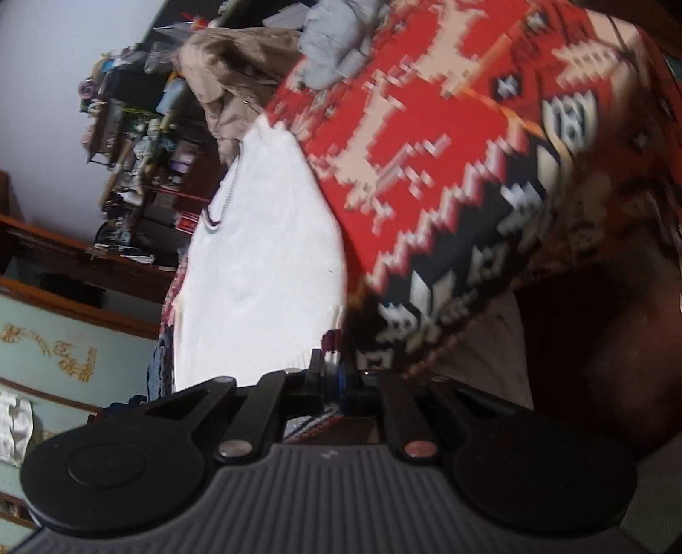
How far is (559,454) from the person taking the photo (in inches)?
1.71

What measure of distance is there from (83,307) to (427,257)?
7.486ft

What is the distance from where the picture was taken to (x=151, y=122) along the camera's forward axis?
1.54 metres

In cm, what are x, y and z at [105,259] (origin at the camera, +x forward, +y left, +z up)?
(201.6, 174.1, 16.2)

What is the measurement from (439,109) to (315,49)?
257mm

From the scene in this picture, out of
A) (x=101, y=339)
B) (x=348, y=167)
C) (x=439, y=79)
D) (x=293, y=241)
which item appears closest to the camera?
(x=439, y=79)

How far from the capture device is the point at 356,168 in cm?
21.8

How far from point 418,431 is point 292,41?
124.9cm

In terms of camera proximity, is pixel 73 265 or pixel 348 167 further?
pixel 73 265

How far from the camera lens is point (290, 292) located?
0.24 metres

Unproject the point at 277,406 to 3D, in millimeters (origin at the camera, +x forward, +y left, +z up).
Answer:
(78, 13, -33)

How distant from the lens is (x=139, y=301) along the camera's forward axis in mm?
3010

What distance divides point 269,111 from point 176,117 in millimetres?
1250

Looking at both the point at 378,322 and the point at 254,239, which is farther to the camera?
the point at 254,239

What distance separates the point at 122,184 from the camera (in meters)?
1.85

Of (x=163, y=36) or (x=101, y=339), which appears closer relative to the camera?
(x=163, y=36)

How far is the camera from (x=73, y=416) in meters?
1.26

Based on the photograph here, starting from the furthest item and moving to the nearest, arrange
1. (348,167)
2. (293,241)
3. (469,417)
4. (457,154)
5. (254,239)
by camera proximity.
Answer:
(254,239)
(293,241)
(348,167)
(457,154)
(469,417)

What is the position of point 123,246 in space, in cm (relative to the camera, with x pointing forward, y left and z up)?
(205.3, 157.4, 26.0)

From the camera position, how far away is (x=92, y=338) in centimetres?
164.0

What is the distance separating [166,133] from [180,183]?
379 mm

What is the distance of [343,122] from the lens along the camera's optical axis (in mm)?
254
